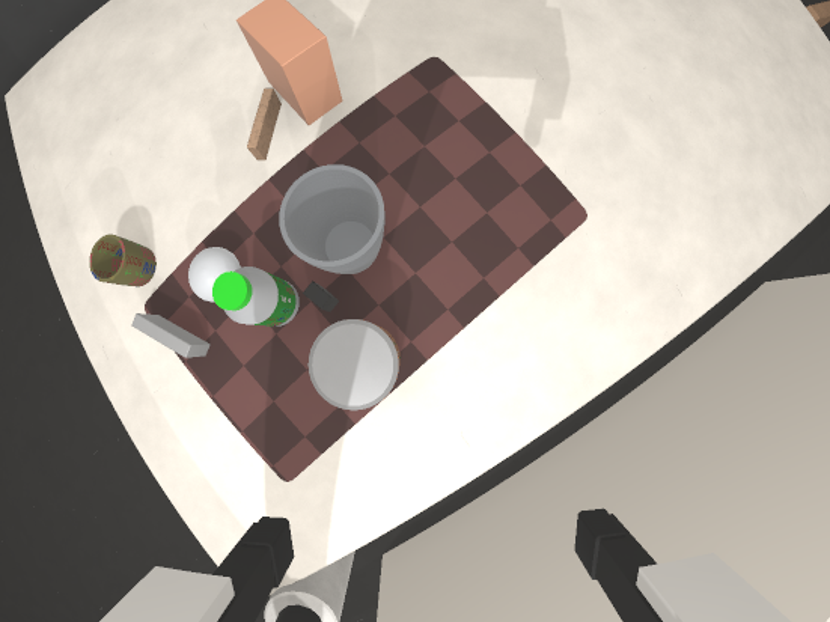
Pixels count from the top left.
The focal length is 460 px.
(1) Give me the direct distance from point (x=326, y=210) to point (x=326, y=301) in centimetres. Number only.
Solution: 8.9
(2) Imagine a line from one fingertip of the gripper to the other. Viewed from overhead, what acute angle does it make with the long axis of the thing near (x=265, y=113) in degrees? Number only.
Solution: 80
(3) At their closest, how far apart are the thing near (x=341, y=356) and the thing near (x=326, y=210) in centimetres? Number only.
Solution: 4.1
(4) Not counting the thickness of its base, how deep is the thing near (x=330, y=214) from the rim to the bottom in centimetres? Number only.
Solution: 12.6
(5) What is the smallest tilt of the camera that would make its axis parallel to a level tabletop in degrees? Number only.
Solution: 87
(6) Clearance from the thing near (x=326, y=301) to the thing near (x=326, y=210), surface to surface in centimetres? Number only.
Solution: 1.5
